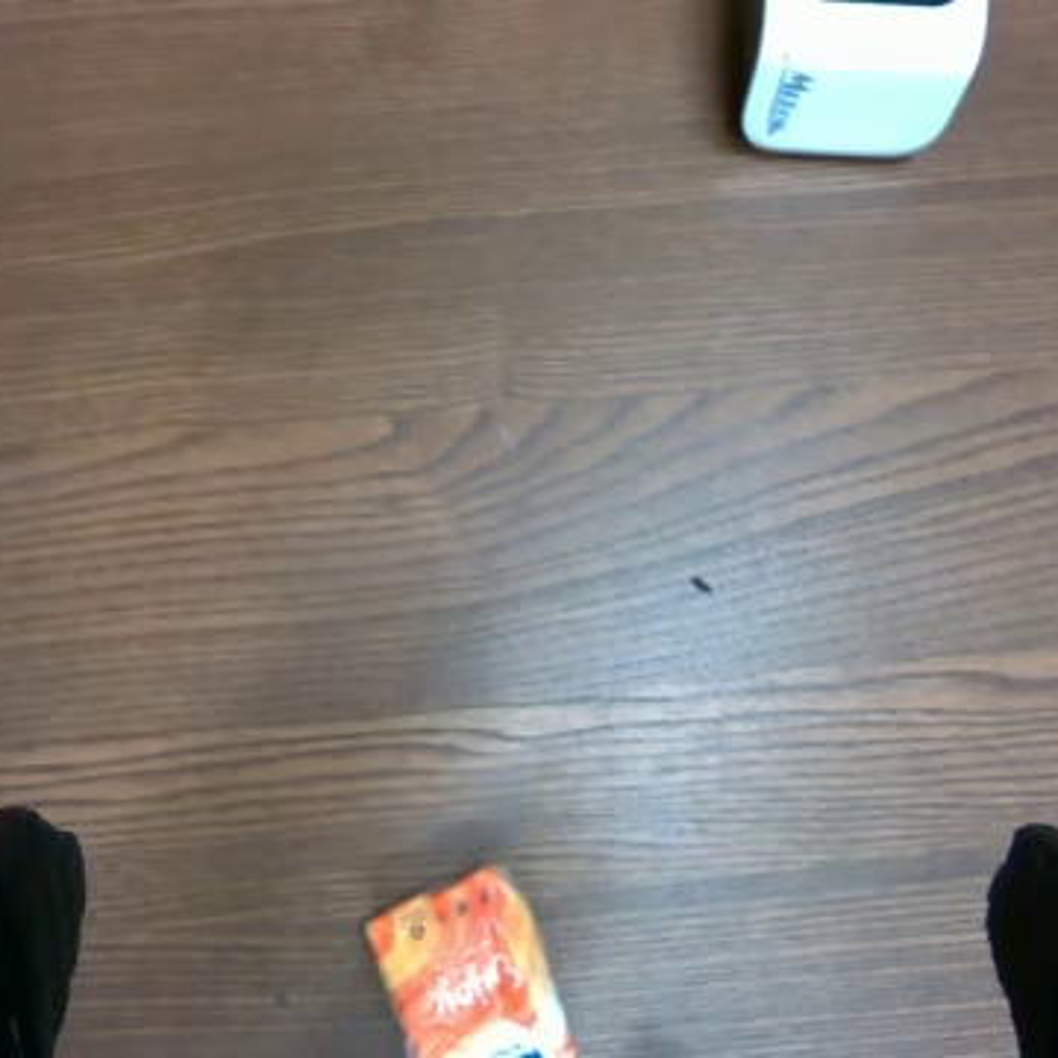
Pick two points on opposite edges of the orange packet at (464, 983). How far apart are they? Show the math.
Physical size ~ 5.2 cm
Endpoints: (394, 1007), (542, 958)
Size in the image = sqrt((542 - 394)**2 + (1007 - 958)**2) = 156 px
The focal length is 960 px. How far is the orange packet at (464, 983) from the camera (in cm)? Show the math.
Distance = focal length * physical size / size in the image = 960 * 5.2 / 156 = 32.0 cm
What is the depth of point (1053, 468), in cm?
39.8
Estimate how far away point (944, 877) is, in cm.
35.8
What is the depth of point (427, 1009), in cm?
31.8
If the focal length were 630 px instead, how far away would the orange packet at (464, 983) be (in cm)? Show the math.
Distance = focal length * physical size / size in the image = 630 * 5.2 / 156 = 21.0 cm
